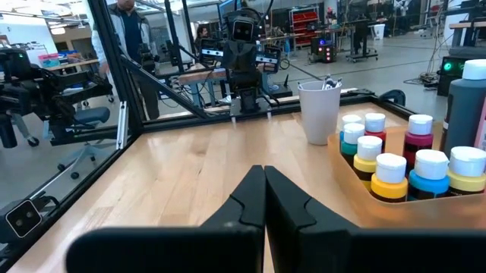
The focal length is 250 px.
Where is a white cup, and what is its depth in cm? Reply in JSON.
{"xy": [320, 101], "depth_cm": 48.2}
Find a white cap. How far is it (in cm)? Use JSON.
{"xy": [468, 156], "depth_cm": 24.0}
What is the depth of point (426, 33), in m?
5.279
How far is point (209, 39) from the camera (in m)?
0.556
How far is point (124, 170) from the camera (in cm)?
55.1
